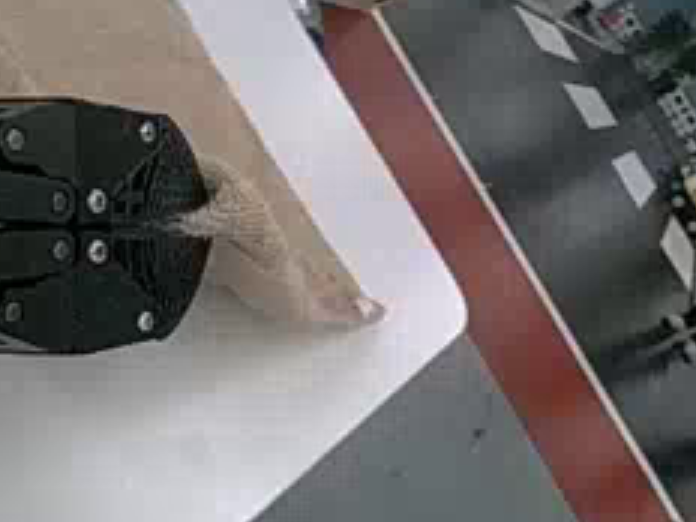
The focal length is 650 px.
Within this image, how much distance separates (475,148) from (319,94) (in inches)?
113.50

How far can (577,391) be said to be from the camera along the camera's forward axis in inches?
109.75

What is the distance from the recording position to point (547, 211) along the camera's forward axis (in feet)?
12.325

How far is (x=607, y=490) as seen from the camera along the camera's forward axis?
253.2 centimetres

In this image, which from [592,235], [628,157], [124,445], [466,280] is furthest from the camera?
[628,157]

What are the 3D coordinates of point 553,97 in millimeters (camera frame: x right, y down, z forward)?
(1846, -1468, 5599)

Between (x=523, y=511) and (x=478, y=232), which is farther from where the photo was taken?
(x=478, y=232)

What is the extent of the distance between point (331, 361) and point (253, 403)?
70 millimetres

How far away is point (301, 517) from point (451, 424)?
0.684 m

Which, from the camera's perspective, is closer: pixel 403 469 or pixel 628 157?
pixel 403 469

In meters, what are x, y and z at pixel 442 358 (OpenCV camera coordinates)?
(0.309, 0.312, 2.098)

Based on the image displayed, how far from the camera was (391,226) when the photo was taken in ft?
1.778

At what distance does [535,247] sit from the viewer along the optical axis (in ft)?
10.828

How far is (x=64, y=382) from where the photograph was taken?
29.0 cm

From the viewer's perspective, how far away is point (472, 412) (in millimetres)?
2065

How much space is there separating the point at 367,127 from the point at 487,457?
4.175 ft

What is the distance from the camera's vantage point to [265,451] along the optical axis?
342 millimetres

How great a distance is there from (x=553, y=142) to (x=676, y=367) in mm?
1846

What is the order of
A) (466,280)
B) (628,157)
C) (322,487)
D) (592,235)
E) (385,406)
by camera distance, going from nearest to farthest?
(322,487)
(385,406)
(466,280)
(592,235)
(628,157)

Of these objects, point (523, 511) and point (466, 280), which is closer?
point (523, 511)

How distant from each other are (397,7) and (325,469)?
2.708 m

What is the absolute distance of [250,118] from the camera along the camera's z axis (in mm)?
470

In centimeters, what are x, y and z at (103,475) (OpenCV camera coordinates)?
(-9.7, 8.6, 28.2)
